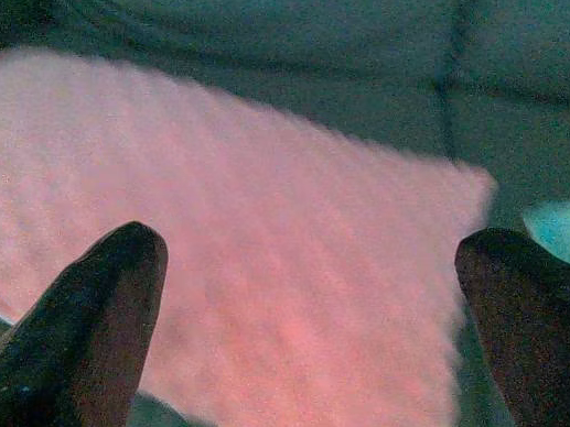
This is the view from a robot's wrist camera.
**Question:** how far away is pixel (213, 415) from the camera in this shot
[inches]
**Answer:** 7.7 in

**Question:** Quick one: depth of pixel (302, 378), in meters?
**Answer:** 0.200 m

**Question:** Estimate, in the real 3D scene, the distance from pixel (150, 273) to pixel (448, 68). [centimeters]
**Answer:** 47.7 cm

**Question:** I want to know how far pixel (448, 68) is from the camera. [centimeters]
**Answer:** 48.7 cm

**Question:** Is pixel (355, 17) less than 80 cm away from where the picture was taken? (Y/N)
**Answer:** Y

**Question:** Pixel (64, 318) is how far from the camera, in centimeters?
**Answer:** 6.3 cm

